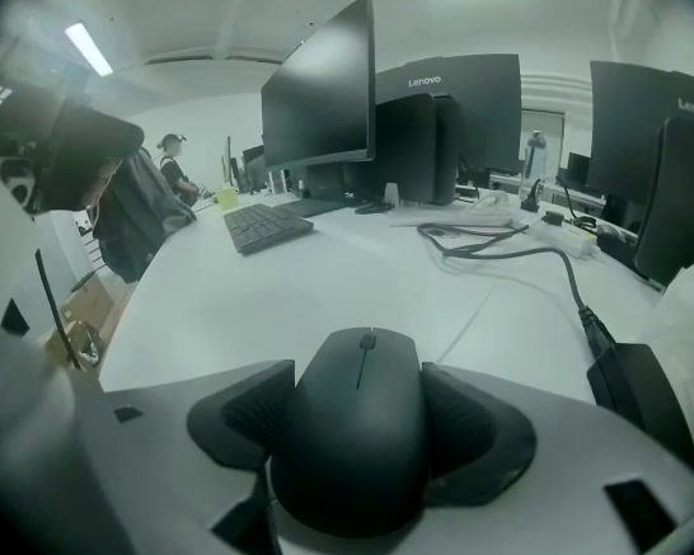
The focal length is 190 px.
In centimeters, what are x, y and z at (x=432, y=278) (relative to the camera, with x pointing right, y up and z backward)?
(9.0, -0.2, -18.9)

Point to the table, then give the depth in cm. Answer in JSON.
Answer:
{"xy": [267, 299], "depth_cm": 18.7}

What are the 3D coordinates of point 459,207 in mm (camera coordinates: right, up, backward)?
(266, 165, -394)

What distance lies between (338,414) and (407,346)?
5.4 centimetres

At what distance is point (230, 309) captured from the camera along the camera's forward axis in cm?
17.7

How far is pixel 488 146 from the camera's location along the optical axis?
14.46 inches

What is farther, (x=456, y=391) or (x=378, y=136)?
(x=378, y=136)

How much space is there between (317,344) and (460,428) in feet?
0.34

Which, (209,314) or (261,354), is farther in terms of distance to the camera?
(209,314)

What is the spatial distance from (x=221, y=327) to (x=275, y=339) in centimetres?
6.0

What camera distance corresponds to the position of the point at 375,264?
0.733ft

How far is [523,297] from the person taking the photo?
14.3cm

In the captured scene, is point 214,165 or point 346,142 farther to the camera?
point 214,165

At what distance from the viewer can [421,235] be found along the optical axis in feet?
0.95

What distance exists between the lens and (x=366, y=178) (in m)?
0.50

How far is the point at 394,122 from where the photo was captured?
35.2 cm

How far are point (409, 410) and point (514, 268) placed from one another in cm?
21.8

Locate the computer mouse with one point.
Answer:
(360, 451)

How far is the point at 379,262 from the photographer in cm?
22.9
